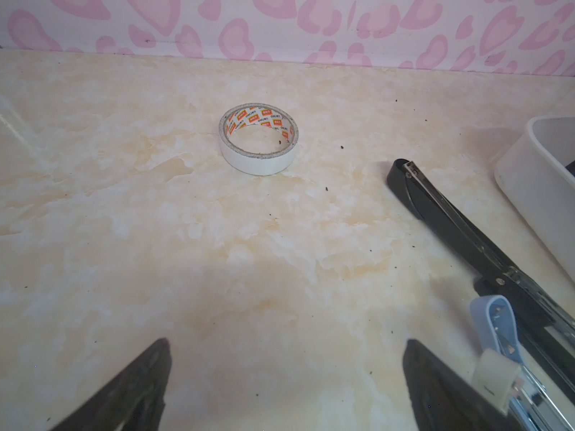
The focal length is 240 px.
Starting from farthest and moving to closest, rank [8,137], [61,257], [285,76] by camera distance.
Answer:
[285,76]
[8,137]
[61,257]

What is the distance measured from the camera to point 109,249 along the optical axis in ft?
0.682

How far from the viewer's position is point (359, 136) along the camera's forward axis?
1.084 ft

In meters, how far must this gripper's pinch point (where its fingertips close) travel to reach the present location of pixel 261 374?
0.101

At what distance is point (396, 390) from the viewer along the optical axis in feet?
0.595

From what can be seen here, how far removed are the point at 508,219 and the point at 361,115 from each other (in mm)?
219

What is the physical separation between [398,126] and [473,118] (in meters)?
0.143

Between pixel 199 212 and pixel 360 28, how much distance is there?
0.411 m

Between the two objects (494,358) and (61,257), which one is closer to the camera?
(494,358)

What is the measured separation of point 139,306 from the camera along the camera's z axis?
0.616 feet

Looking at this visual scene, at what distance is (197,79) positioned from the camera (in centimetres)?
35.2

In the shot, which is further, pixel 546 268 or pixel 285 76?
pixel 285 76

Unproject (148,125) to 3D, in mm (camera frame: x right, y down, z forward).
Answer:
(-169, -102, 291)

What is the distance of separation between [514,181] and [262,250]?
30.6 centimetres

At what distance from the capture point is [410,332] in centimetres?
20.5

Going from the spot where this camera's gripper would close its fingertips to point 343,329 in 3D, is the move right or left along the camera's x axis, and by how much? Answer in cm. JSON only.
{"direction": "right", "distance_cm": 4.8}

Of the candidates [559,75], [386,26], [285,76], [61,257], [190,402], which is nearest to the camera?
[190,402]

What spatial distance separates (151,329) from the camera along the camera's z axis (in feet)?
0.594

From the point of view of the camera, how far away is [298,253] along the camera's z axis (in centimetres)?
22.9

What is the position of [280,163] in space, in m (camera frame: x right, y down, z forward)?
(-0.008, -0.054, 0.267)

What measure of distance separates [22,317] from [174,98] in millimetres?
266

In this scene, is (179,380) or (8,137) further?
(8,137)

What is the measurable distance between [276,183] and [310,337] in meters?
0.150

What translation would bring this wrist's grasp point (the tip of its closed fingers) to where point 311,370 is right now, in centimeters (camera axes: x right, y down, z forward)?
(1.9, 5.8, 8.7)

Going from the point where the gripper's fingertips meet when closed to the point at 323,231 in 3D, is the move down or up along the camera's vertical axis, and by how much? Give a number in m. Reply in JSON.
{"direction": "up", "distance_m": 0.036}

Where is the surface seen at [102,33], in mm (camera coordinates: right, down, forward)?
(-284, -261, 366)

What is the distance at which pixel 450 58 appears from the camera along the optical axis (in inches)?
19.24
